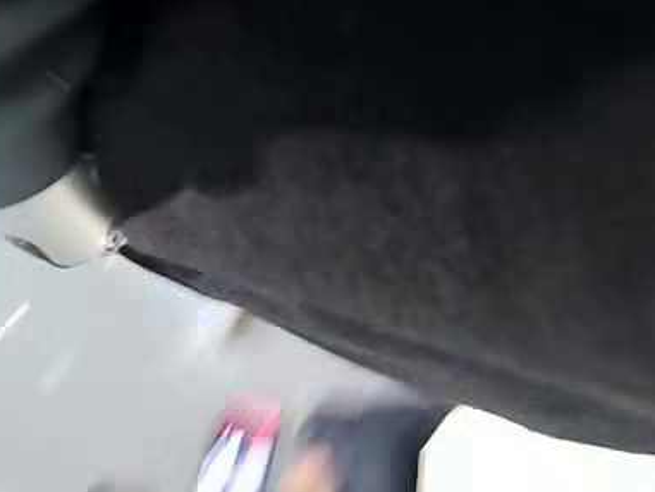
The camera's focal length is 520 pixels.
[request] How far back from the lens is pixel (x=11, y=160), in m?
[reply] Close to 0.085 m.
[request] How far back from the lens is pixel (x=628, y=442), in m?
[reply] Close to 0.137 m.
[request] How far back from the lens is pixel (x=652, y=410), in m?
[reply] Close to 0.138 m.
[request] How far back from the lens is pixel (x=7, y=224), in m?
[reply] Close to 0.095 m.
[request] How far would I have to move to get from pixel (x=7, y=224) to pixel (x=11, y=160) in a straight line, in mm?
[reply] Close to 16 mm.
